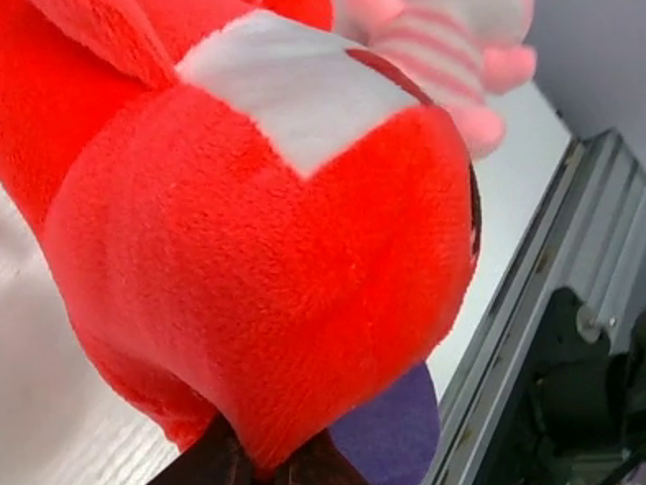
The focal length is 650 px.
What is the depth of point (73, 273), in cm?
12.4
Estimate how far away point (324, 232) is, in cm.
9.9
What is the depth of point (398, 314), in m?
0.107
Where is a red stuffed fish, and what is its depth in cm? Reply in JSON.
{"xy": [239, 189], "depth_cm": 10.1}
